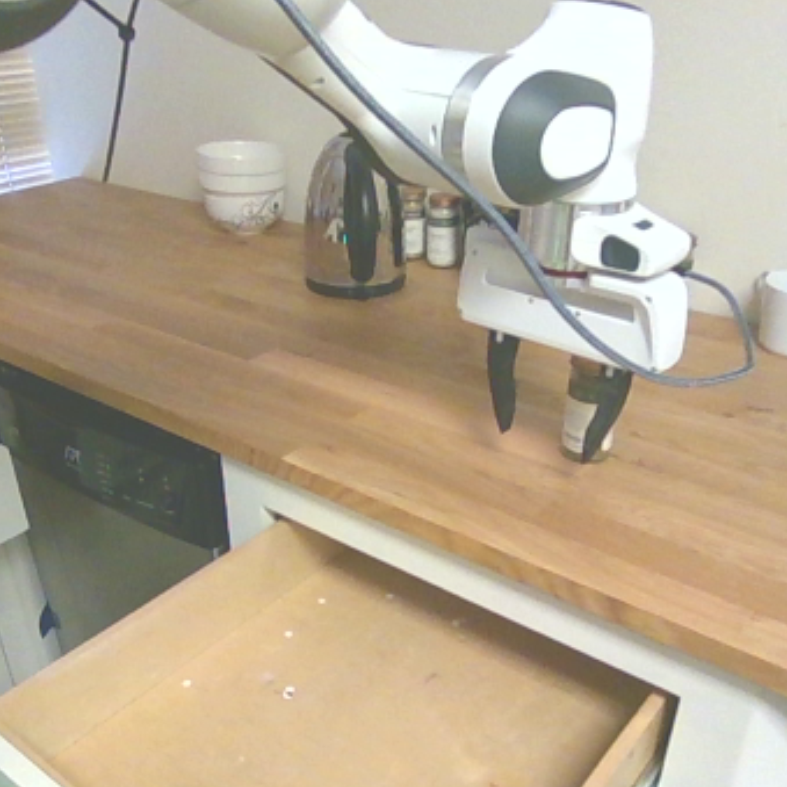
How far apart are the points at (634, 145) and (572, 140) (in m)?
0.088
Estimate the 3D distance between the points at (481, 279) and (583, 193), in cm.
13.2
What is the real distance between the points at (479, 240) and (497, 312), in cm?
6.1
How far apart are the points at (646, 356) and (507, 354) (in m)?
0.135
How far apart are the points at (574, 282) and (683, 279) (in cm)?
7.9
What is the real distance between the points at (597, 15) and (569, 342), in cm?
23.3
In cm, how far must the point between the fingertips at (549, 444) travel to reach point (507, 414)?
4.6
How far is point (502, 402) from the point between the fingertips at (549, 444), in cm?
5.5
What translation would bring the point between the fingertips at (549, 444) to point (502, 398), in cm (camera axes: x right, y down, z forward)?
-4.1, -4.1, 0.2
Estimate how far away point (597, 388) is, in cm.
73.3
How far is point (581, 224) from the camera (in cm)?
65.7
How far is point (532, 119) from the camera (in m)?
0.561
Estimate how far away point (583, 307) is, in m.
0.706
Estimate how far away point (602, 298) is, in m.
0.693
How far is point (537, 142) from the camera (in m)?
0.567
